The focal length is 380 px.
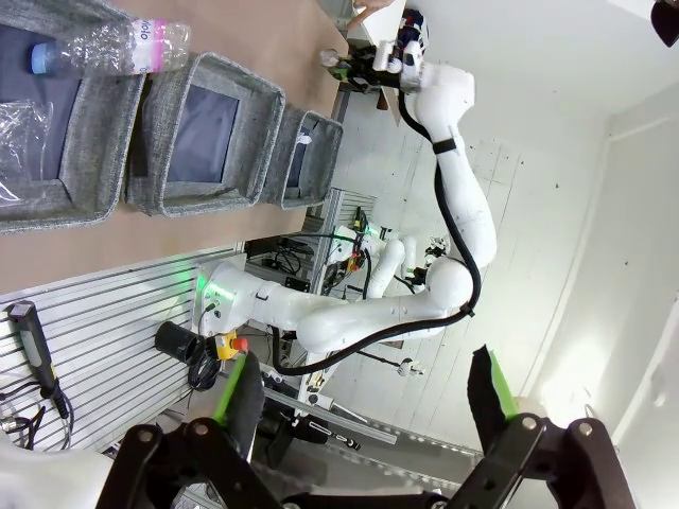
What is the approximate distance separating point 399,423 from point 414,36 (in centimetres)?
386.4

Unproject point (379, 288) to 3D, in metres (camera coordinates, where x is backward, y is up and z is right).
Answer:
(-2.008, -0.150, 0.185)

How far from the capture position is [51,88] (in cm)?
29.5

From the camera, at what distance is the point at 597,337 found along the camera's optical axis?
7.838ft

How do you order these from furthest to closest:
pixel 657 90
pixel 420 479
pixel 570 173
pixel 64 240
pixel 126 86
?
pixel 420 479 > pixel 570 173 > pixel 657 90 > pixel 64 240 > pixel 126 86

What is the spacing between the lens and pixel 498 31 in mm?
2145

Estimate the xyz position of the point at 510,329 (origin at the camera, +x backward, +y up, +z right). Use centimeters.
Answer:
(-355.2, -68.5, 165.7)

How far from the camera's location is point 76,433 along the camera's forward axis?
24.17 inches

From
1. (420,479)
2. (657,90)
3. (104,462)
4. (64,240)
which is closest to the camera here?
(104,462)

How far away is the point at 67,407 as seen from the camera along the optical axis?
0.580 m

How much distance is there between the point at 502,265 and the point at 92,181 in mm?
3588

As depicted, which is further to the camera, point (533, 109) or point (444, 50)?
point (533, 109)

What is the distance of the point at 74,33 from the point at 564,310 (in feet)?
12.831

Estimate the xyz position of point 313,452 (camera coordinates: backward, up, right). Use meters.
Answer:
(-3.441, -1.872, -0.297)

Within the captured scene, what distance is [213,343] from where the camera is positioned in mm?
1081

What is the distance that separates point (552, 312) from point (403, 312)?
3170 millimetres

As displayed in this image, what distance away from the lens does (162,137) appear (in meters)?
0.416

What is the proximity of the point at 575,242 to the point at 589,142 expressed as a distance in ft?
3.149

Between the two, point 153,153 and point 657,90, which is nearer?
point 153,153

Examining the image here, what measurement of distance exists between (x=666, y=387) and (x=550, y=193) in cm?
223.1

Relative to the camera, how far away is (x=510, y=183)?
130.77 inches

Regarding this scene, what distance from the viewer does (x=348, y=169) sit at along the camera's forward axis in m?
3.821
